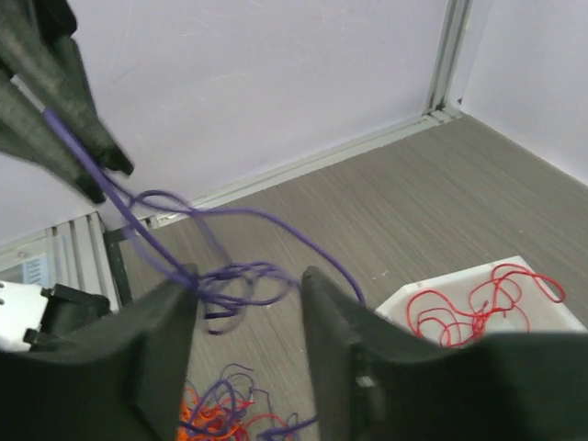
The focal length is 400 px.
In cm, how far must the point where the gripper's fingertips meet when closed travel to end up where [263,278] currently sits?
41.7

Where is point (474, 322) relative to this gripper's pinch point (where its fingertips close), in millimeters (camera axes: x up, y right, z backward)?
(-98, 226, -332)

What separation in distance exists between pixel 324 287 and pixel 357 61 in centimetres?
69.8

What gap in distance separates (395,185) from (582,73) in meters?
0.306

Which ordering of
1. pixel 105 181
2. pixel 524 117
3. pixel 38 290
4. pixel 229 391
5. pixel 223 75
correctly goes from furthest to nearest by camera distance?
pixel 524 117, pixel 223 75, pixel 229 391, pixel 38 290, pixel 105 181

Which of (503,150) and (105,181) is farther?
(503,150)

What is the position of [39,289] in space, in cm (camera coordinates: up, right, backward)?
(-6.7, -24.5, -35.7)

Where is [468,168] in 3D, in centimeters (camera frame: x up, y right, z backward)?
(8.8, 29.4, -70.7)

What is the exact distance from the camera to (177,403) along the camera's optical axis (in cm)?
11.0

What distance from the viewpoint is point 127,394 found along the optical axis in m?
0.066

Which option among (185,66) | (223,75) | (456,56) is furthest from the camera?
(456,56)

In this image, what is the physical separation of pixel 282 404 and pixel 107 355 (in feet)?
1.380

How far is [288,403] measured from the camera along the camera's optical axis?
44.1 centimetres

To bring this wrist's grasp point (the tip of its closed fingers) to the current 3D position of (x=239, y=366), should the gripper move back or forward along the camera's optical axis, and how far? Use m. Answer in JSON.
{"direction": "forward", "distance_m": 0.323}

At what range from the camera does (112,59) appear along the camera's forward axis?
20.93 inches

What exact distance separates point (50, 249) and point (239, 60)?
1.421 ft

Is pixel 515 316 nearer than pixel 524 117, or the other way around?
pixel 515 316

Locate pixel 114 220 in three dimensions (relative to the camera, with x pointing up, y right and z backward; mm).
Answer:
(-1, -318, -676)

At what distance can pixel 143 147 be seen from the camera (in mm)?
639

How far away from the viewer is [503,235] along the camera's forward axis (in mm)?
599

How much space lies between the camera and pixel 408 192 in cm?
67.1

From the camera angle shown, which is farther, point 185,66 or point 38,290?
point 185,66

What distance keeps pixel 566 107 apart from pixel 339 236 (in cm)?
41.6

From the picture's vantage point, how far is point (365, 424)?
6.8cm

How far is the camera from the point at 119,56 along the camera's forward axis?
53.5 cm

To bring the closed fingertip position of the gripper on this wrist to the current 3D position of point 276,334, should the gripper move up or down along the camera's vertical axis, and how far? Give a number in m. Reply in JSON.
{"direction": "down", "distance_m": 0.124}

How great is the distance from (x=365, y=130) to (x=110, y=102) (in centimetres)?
51.0
